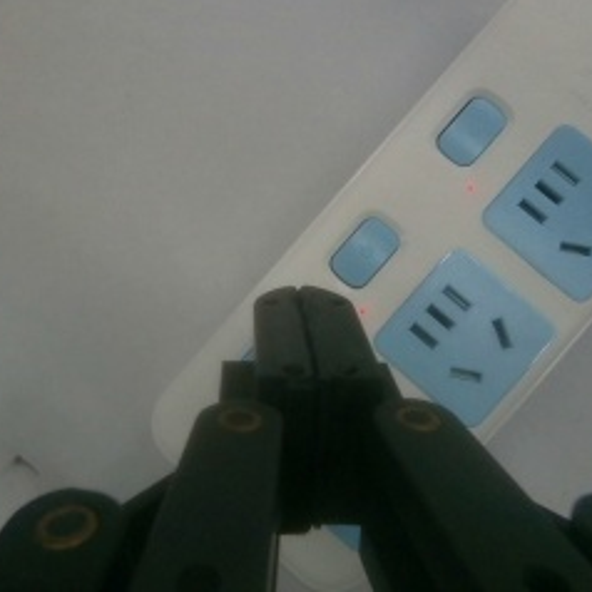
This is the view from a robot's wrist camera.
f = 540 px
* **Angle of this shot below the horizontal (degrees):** 88
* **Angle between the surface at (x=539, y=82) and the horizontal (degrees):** 2
